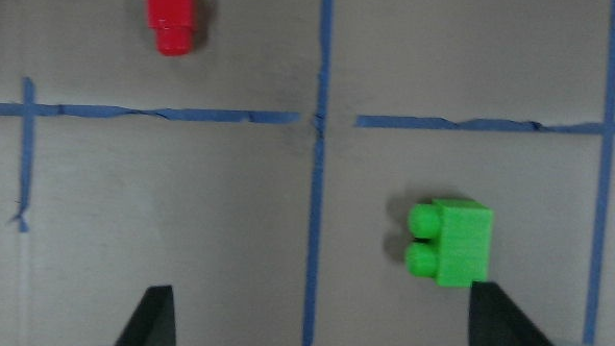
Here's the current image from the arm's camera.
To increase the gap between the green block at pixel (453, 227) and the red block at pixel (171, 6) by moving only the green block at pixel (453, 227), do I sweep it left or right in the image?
right

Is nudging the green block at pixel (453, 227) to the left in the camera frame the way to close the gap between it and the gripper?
yes

